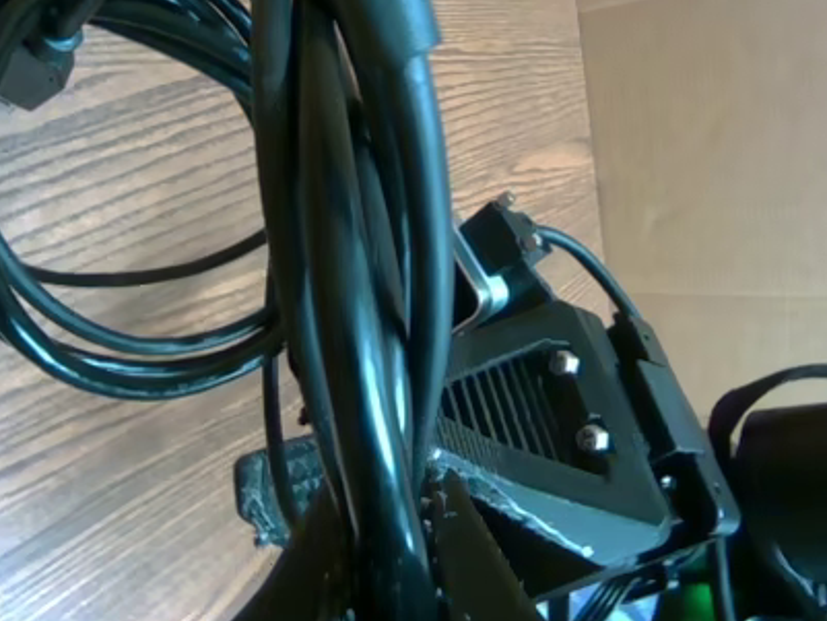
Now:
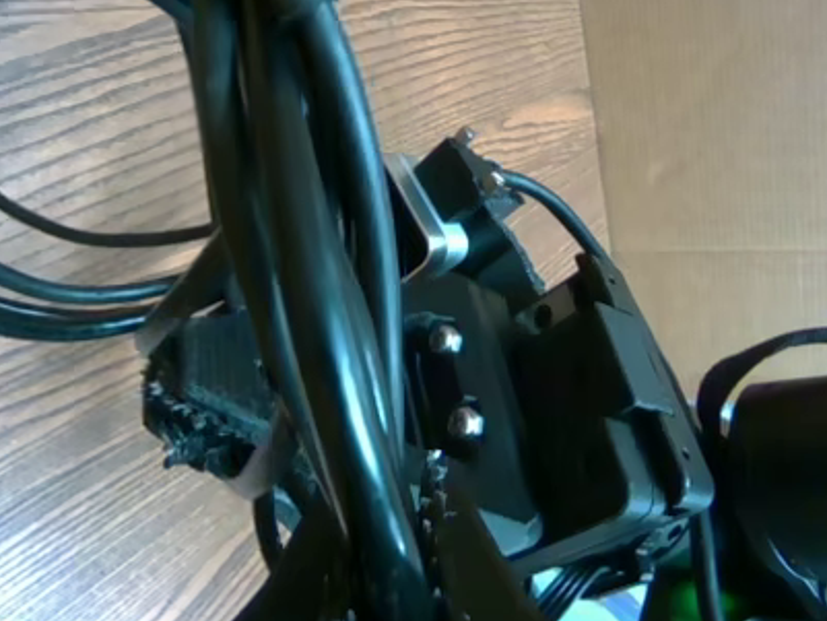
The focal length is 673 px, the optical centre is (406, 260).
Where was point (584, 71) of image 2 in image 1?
[586, 121]
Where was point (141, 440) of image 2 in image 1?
[189, 452]
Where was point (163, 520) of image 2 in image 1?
[205, 528]
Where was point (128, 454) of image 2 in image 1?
[178, 465]
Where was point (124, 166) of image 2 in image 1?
[187, 200]
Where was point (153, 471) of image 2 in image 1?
[199, 481]
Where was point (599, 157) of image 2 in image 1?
[598, 202]
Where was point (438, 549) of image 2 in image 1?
on the gripper
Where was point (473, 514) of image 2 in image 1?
on the gripper
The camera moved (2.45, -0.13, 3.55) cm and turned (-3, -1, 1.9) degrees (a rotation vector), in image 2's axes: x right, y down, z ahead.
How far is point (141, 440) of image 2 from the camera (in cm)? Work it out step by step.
Same point in image 1: (189, 452)
Lens distortion: small
Without the rotation = (189, 452) rotated by (3, 1, -1.9) degrees = (211, 420)
Disparity in x = 211 - 141 = 70 px
Pixels from centre = 211 - 406 = -195 px
Depth = (focal length * move right - pixels from centre * move ahead) / disparity = (673 * 2.45 - (-195) * 3.55) / 70 = (1648.85 - (-692.25)) / 70 = 2341.1 / 70 = 33.4 cm
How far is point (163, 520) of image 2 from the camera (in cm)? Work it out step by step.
Same point in image 1: (205, 528)
Lens distortion: small
Without the rotation = (205, 528) rotated by (3, 1, -1.9) degrees = (230, 493)
Disparity in x = 230 - 163 = 67 px
Pixels from centre = 230 - 406 = -176 px
Depth = (focal length * move right - pixels from centre * move ahead) / disparity = (673 * 2.45 - (-176) * 3.55) / 67 = (1648.85 - (-624.8)) / 67 = 2273.65 / 67 = 33.9 cm
